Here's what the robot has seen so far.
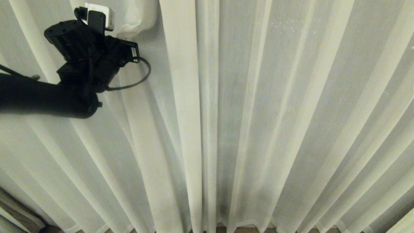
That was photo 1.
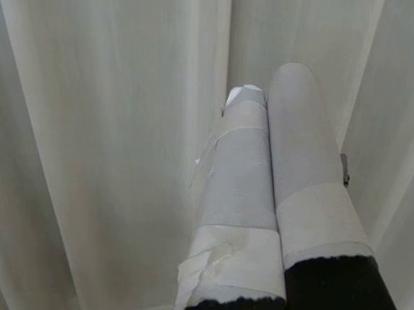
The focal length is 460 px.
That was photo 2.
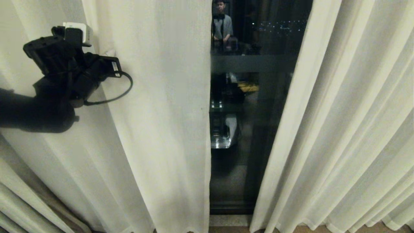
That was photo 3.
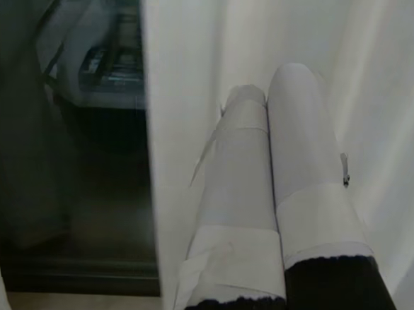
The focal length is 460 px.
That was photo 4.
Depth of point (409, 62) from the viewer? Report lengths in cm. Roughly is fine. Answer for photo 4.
56

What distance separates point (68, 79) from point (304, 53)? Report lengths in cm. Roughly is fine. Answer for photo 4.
45

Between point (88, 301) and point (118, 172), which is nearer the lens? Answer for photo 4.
point (118, 172)

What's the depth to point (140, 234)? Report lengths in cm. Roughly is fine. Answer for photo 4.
111

